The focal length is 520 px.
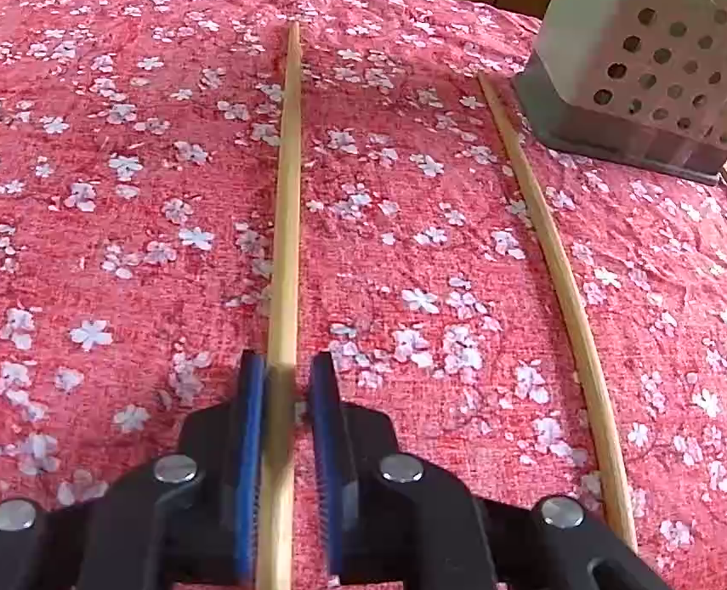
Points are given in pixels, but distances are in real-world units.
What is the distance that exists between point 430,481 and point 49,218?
0.138 m

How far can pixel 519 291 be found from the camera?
169mm

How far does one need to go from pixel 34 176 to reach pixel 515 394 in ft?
0.566

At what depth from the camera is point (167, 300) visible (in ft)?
0.454

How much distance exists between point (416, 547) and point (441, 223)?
0.423ft

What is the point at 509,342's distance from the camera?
6.19 inches

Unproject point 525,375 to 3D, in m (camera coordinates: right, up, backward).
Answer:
(0.049, -0.025, -0.152)

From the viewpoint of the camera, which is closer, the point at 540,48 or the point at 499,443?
the point at 499,443

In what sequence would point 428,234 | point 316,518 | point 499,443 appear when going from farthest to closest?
point 428,234 > point 499,443 > point 316,518

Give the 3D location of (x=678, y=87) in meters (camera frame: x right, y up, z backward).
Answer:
(0.149, 0.089, -0.194)

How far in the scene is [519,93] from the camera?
23.9 centimetres

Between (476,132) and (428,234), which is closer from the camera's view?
(428,234)

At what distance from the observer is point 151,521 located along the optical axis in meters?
0.065

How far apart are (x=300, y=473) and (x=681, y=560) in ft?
0.402

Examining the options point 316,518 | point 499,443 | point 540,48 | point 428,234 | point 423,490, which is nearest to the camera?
point 423,490

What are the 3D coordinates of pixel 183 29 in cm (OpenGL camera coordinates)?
(-8.4, 12.7, -21.7)

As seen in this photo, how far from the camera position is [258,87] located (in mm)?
201

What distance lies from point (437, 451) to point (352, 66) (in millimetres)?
173

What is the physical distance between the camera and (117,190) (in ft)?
0.511

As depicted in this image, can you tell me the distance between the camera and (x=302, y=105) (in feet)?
0.655

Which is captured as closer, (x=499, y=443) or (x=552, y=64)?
(x=499, y=443)

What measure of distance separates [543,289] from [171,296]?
0.394 ft

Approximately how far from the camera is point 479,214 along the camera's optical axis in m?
0.186
